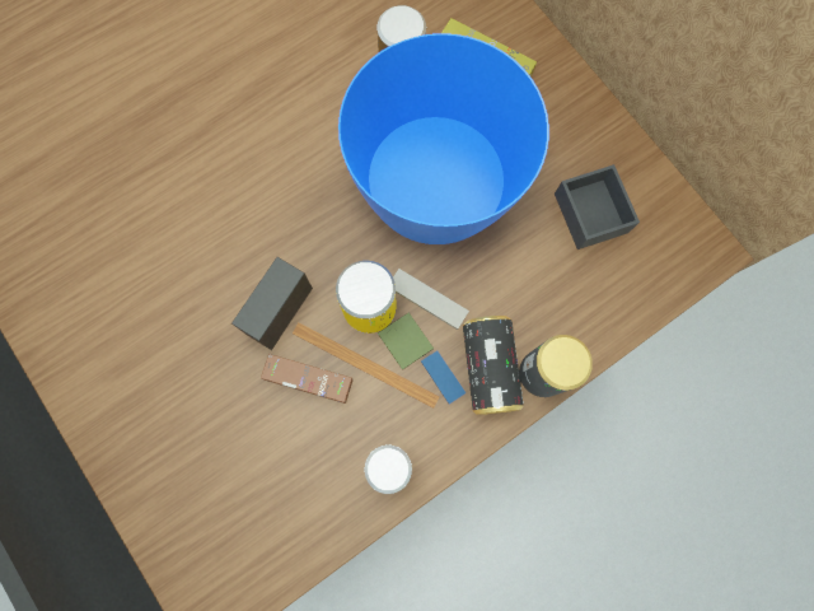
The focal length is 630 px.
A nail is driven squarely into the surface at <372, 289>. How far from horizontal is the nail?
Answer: around 90°
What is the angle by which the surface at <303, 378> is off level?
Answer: around 0°
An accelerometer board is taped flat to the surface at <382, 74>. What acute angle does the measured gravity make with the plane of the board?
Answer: around 8°
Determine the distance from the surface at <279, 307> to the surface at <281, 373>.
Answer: around 10 centimeters
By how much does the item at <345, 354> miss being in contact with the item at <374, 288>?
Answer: around 3 centimeters
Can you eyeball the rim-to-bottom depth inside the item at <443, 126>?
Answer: around 15 centimeters
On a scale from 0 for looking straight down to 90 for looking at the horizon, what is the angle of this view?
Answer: around 13°
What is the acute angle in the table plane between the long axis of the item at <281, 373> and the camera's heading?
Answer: around 78°
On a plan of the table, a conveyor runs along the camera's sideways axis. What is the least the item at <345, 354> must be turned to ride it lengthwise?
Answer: around 28°
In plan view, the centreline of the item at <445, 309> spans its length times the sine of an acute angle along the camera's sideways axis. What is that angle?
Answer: around 62°
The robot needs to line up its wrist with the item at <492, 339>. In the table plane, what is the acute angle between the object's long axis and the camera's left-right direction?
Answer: around 84°
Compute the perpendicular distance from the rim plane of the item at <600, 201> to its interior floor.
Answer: around 4 centimeters
